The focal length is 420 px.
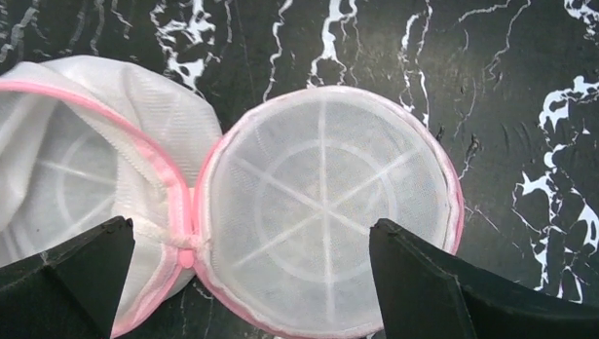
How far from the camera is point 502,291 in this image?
3.29 inches

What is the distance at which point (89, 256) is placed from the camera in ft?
0.355

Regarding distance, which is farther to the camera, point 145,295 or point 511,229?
point 511,229

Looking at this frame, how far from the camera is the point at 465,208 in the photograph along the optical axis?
0.893 ft

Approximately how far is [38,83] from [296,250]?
17.5 cm

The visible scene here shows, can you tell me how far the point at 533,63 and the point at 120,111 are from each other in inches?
10.27

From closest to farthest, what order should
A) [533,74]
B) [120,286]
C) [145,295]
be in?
[120,286], [145,295], [533,74]

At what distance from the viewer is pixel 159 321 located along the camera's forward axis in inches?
10.76

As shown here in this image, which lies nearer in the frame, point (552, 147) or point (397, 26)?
point (552, 147)

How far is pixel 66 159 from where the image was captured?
28.3cm

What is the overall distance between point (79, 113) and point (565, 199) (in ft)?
0.963

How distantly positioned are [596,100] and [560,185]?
0.196ft

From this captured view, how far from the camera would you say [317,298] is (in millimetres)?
254

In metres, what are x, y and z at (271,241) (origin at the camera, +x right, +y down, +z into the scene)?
(-0.018, 0.045, 0.264)

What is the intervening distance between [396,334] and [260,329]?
0.546ft

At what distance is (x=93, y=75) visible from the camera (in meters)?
0.230

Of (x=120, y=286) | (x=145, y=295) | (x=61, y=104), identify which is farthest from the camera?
(x=61, y=104)

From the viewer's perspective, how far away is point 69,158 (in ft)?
0.930

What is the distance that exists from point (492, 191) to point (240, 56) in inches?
7.52

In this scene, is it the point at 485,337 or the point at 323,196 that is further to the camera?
the point at 323,196

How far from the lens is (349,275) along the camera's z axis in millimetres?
260

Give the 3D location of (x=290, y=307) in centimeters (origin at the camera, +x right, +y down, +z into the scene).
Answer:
(-0.6, 8.1, 24.8)

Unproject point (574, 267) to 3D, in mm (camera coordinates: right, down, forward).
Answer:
(164, 59, 262)
